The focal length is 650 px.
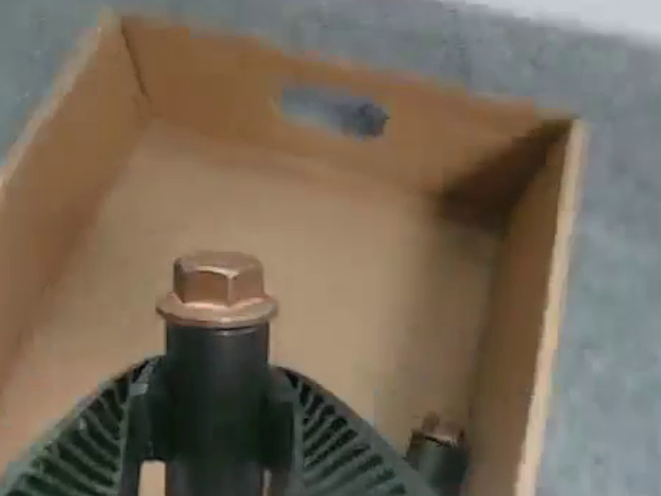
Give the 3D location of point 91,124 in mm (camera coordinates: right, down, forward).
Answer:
(-102, -53, 273)

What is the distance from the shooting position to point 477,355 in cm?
27.7

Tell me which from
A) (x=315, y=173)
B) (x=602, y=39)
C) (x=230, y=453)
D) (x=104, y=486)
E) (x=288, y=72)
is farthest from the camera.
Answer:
(x=602, y=39)

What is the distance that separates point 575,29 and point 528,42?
0.090ft

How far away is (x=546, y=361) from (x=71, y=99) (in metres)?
0.201

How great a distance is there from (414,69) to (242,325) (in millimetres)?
273

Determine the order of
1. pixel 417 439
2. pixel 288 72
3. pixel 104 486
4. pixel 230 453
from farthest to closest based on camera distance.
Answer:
pixel 288 72 → pixel 417 439 → pixel 230 453 → pixel 104 486

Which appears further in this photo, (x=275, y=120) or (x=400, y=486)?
(x=275, y=120)

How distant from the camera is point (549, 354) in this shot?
19.8 cm

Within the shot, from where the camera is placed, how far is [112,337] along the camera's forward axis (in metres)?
0.273

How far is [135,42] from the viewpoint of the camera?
285mm

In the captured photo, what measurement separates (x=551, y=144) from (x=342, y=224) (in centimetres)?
9.6

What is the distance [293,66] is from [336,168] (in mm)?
62

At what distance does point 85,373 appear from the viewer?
0.264m

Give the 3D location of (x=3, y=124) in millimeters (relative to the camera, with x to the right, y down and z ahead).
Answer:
(-169, -64, 329)

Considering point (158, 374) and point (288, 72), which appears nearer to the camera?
point (158, 374)

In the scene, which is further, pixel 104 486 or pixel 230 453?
pixel 230 453

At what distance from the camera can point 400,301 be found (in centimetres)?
28.7

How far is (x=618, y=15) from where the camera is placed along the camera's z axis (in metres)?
0.351

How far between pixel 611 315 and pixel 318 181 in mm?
144

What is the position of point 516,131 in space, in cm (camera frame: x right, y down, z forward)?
(7.4, -4.6, 26.4)

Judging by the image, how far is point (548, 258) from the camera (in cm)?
22.1

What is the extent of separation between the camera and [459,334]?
0.921 feet
